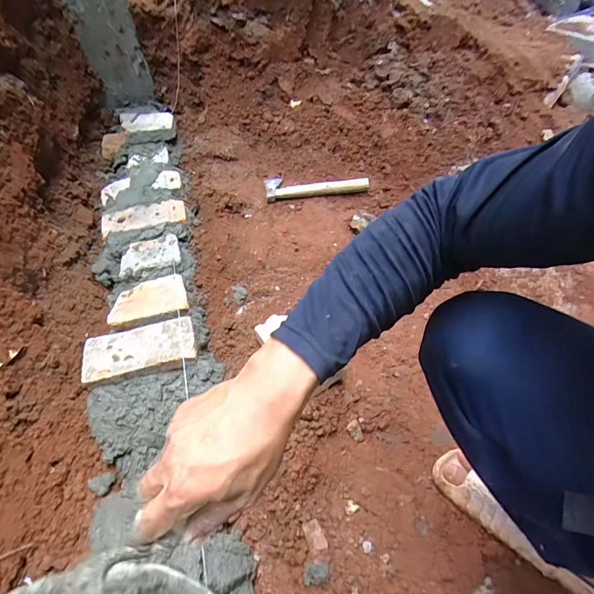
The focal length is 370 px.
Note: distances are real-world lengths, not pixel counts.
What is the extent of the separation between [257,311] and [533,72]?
1608 millimetres

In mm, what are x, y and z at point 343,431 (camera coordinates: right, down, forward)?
(88, 255, 705)

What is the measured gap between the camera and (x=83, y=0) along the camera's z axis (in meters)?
1.110

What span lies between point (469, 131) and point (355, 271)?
1460 millimetres

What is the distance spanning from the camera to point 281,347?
29.7 centimetres

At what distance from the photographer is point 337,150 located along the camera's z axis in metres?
1.236

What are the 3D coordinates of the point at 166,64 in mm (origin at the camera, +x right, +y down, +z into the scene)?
(-444, -789, 1268)

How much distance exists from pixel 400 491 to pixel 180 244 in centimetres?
77.2

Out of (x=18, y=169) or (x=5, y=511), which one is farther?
(x=18, y=169)

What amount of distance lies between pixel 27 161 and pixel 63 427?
24.21 inches

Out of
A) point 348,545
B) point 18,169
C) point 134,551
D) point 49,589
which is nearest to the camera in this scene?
point 134,551

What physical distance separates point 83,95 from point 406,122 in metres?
1.124

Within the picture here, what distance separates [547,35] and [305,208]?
1597 millimetres

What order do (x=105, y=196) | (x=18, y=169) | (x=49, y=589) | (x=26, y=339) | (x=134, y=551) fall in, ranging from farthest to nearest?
(x=105, y=196) → (x=18, y=169) → (x=26, y=339) → (x=49, y=589) → (x=134, y=551)

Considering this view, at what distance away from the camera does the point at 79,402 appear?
2.405 feet

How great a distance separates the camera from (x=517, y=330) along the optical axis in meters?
0.334

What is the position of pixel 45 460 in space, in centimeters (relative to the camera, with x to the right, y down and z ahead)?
(-43.4, 28.3, 64.5)

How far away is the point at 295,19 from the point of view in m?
1.117

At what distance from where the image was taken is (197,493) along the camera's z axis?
0.854ft

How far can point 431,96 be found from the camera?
56.88 inches

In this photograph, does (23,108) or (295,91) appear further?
(295,91)

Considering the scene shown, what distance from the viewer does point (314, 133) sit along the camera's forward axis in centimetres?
122.2

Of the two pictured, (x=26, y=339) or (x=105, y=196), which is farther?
(x=105, y=196)
